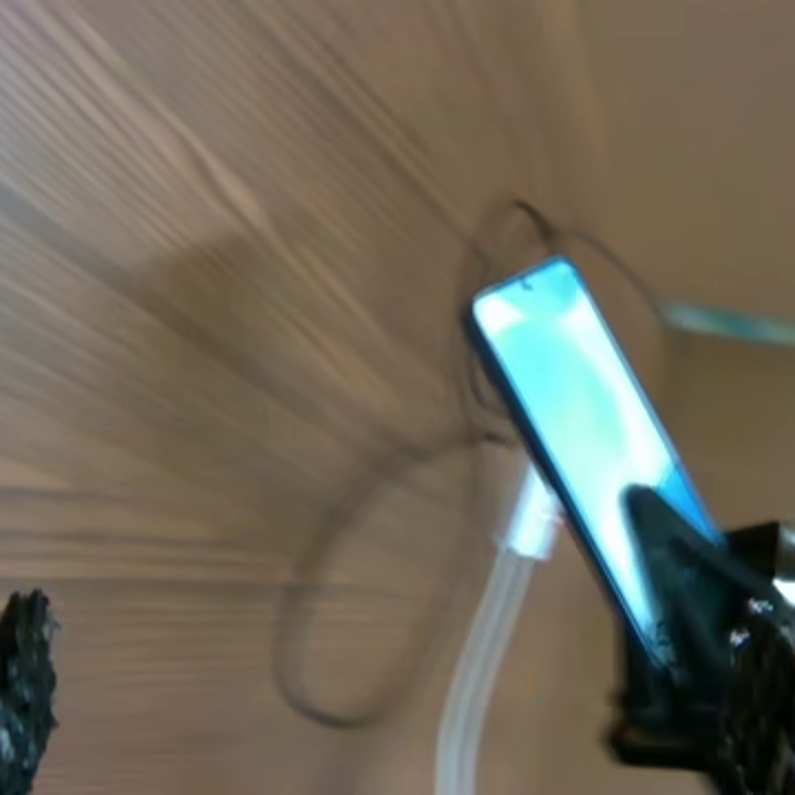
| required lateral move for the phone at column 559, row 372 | right |
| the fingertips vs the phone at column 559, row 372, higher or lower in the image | lower |
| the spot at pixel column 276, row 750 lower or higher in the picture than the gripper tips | lower |
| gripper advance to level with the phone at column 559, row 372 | 18.7 cm |
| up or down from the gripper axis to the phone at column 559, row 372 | down |
